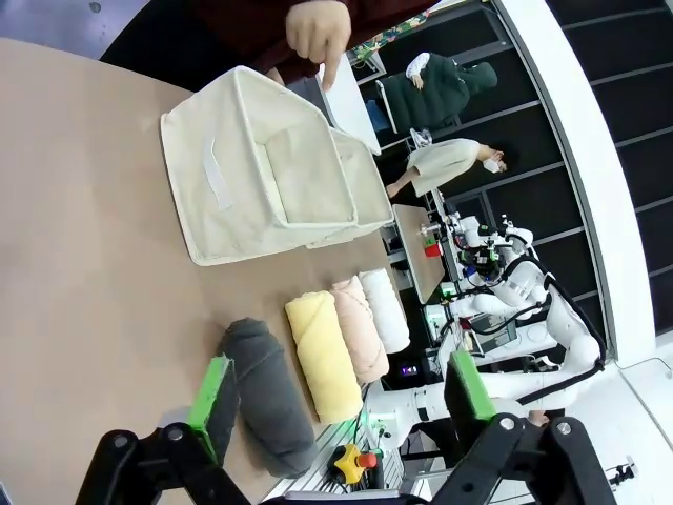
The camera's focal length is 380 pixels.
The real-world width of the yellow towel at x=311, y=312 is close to 0.078 meters.
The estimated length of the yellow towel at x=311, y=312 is 0.210 meters.
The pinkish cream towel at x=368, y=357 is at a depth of 0.735 meters.
